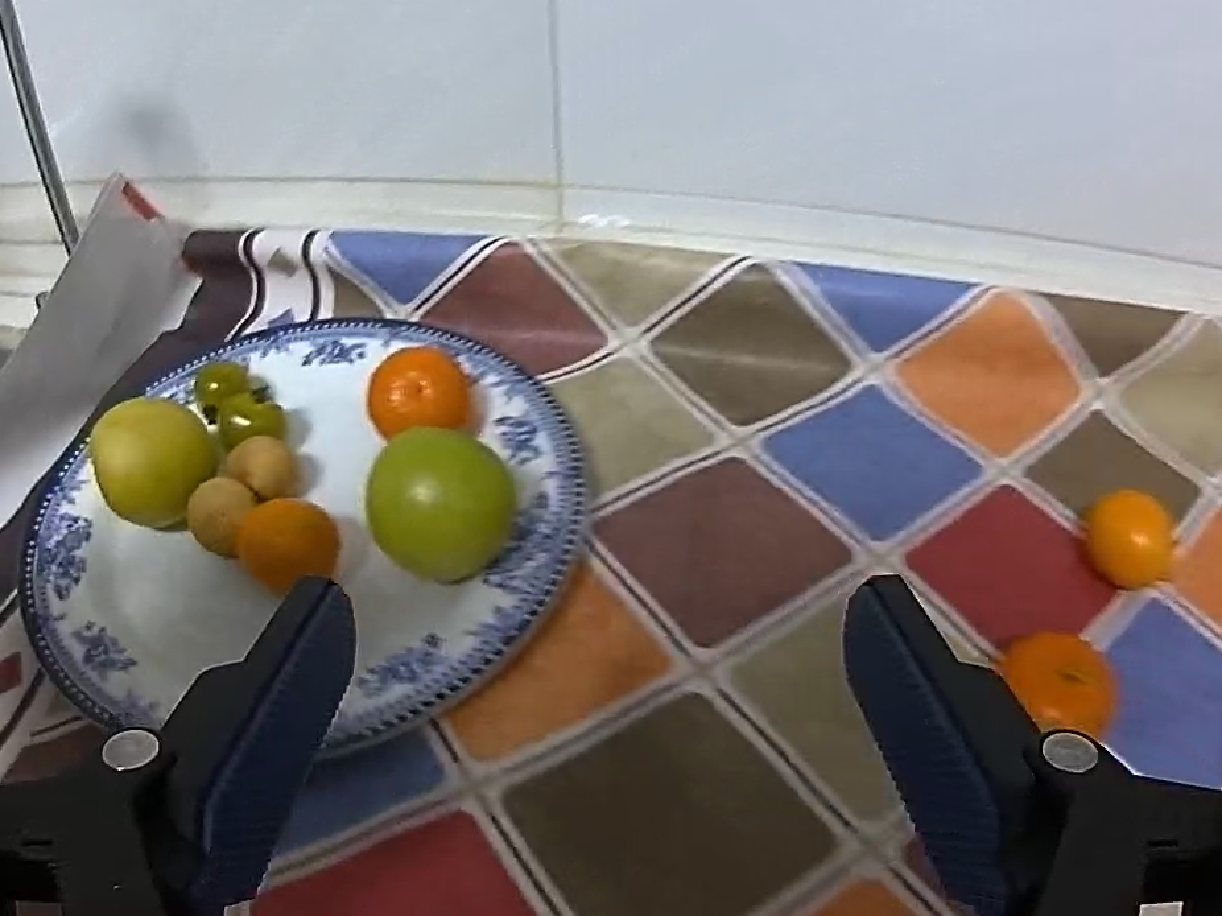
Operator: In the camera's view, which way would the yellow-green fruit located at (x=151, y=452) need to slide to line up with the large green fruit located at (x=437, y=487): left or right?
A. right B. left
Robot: A. right
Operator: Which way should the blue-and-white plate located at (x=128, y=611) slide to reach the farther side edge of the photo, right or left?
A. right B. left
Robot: A. right
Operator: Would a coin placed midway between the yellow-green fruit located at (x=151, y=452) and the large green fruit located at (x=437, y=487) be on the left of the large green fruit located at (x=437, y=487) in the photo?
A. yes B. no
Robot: A. yes
